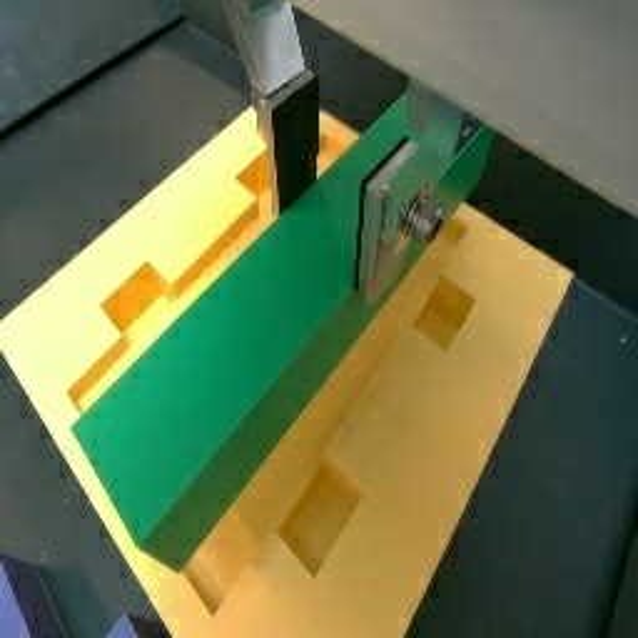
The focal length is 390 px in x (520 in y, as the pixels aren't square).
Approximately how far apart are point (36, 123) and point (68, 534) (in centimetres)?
32.1

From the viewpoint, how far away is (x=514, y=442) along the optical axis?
23.0cm

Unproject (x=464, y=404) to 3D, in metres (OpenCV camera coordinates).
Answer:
(0.072, 0.031, 0.183)

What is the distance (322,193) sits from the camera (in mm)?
154

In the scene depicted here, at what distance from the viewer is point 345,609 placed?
148 millimetres

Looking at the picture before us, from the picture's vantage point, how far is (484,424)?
178 millimetres

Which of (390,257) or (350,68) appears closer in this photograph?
(390,257)

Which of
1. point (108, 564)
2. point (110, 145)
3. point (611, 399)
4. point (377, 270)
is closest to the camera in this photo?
point (377, 270)

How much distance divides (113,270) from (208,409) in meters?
0.145

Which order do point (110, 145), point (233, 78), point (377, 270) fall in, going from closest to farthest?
1. point (377, 270)
2. point (110, 145)
3. point (233, 78)

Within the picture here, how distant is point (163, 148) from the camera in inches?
14.17

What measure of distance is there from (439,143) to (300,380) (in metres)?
0.071

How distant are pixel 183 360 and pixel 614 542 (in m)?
0.232

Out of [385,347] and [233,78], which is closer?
[385,347]

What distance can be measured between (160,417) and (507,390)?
15.6 centimetres

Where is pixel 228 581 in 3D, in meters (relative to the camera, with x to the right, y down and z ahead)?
(-0.035, 0.083, 0.162)

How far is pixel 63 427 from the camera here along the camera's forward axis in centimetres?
18.4

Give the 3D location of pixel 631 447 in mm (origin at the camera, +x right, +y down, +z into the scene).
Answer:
(188, 57, 226)

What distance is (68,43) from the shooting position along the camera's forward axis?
39.9cm

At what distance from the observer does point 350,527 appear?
16.1 centimetres

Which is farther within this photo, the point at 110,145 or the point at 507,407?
the point at 110,145

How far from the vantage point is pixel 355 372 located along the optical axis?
8.02 inches

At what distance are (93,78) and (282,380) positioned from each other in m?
0.422
